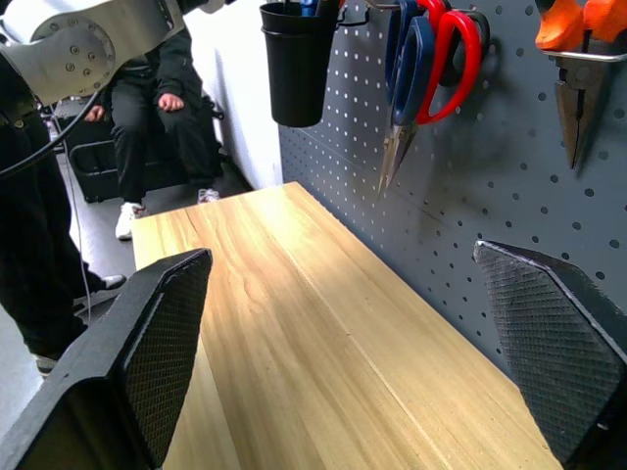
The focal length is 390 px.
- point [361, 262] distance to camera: 504 millimeters
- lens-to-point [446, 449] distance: 295 millimeters
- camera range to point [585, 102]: 223 millimeters
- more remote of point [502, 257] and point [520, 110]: point [520, 110]
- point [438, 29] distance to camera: 266 millimeters
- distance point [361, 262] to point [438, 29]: 299 millimeters
